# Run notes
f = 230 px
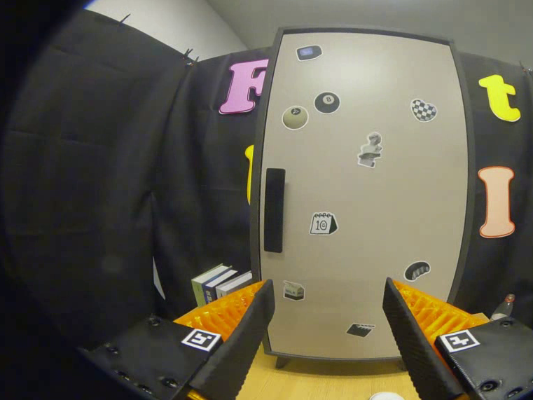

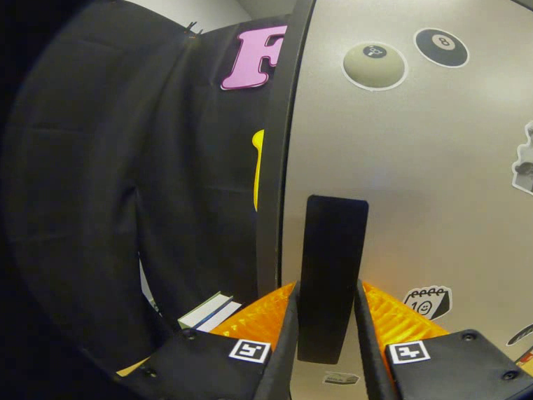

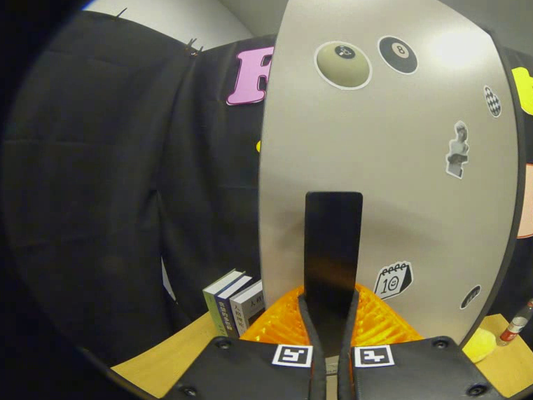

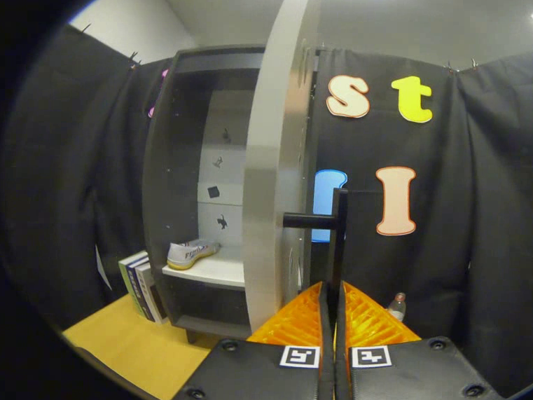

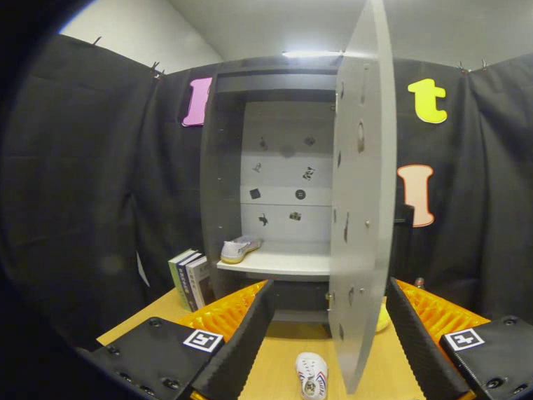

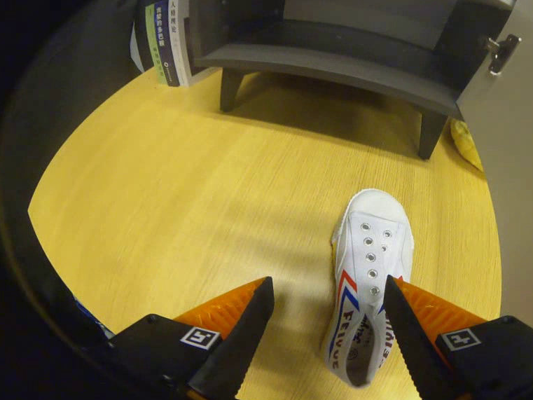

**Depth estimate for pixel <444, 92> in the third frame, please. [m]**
0.14

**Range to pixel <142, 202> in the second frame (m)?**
0.81

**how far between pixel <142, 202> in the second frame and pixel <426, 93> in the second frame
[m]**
0.92

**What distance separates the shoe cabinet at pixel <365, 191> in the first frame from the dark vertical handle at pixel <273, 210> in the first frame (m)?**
0.15

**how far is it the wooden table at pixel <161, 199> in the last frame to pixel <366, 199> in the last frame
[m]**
0.25

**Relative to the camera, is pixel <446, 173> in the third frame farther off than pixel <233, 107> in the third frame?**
No.

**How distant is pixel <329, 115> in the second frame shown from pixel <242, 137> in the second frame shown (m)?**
0.59

